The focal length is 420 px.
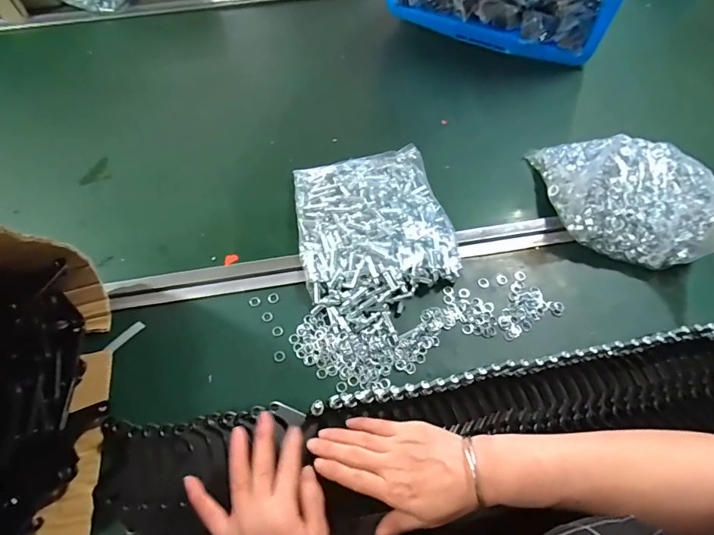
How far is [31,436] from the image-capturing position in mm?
387

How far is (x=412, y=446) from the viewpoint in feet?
1.29

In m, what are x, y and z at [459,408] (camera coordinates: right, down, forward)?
(0.109, 0.149, 0.447)

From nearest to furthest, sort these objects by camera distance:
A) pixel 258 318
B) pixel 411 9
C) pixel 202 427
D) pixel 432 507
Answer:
pixel 432 507, pixel 202 427, pixel 258 318, pixel 411 9

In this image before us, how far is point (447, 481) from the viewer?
367 millimetres

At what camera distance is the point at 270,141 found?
676mm

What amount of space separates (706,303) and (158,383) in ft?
2.32

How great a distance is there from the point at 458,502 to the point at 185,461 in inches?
10.46

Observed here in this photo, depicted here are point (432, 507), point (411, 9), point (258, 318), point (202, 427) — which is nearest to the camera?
point (432, 507)

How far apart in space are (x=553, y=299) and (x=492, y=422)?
18.3cm

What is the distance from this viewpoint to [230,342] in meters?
0.51

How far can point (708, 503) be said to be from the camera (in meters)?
0.30

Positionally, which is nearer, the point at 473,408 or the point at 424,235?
the point at 473,408

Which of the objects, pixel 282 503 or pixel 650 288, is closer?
pixel 282 503

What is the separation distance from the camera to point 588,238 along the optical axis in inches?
21.12

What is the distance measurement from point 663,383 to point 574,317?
4.28 inches

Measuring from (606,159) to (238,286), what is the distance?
498mm

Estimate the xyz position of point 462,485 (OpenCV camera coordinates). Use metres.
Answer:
(0.091, 0.187, 0.362)

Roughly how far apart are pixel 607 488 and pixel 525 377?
5.53 inches

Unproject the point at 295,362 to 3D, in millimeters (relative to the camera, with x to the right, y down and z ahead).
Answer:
(-71, 111, 493)

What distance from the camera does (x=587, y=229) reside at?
532 mm

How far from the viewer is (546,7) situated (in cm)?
77.6

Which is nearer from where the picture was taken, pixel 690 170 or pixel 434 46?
pixel 690 170
